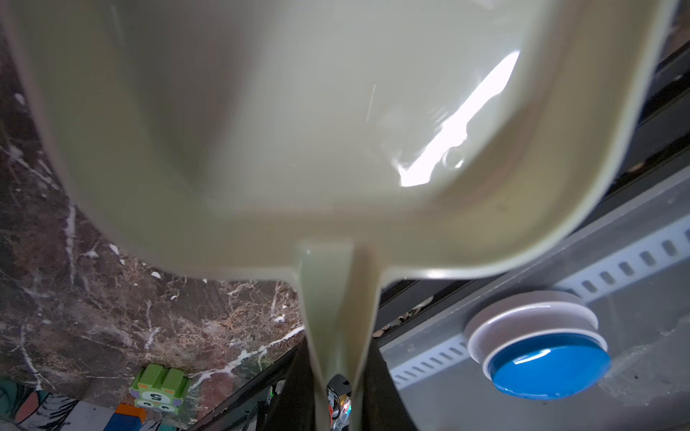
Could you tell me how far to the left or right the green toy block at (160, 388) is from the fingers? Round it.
Left: 18 cm.

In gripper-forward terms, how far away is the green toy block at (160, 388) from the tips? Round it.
9 cm.

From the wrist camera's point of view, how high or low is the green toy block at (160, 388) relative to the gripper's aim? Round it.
Down: 18 cm.

